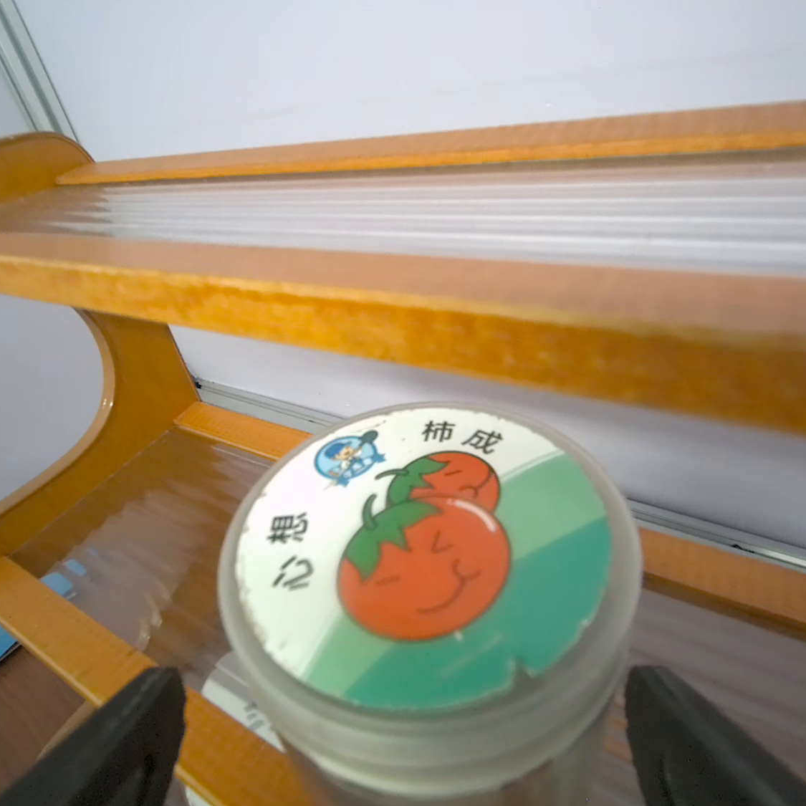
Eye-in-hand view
**Move the jaws to point at the white-lidded jar at (430,565): how far each way?
[A] right by 0.9 centimetres, then down by 2.0 centimetres [B] right by 0.9 centimetres, then up by 2.0 centimetres**
[B]

